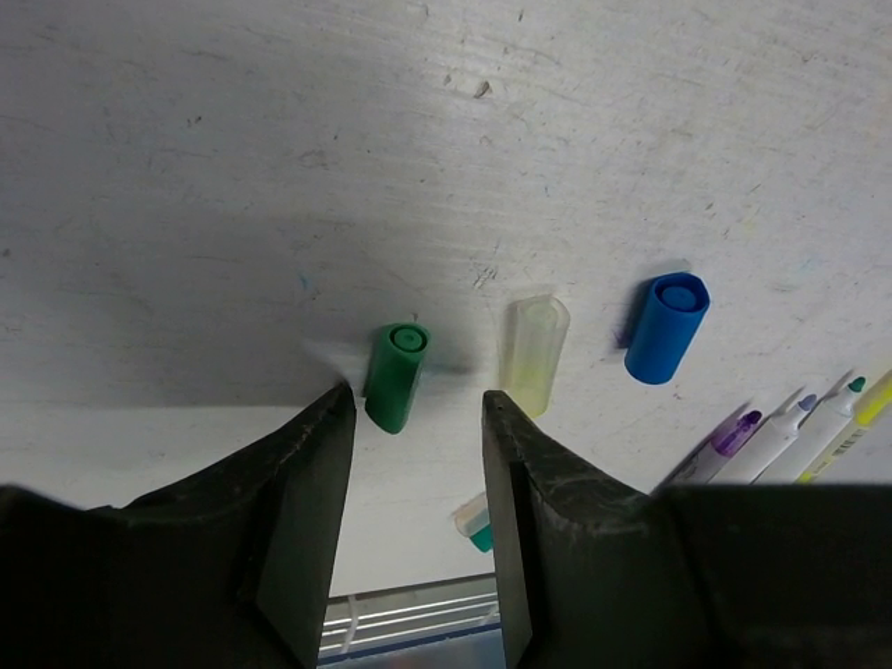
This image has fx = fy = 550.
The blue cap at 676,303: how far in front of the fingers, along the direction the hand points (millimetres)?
Approximately 16 mm.

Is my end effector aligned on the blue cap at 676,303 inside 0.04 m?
No.

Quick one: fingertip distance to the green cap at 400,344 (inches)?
Approximately 1.0 in.

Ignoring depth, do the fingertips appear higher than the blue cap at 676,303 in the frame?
No.

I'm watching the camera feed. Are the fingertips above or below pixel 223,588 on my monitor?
Above.

